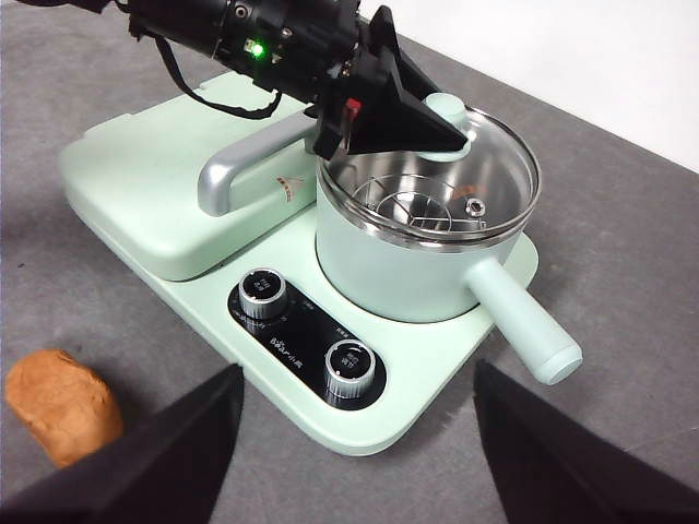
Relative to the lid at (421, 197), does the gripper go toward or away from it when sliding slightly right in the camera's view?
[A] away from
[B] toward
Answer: [B] toward
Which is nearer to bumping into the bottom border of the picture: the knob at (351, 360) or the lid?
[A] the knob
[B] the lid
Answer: [A] the knob
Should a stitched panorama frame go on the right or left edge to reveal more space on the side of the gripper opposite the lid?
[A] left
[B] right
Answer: [A] left
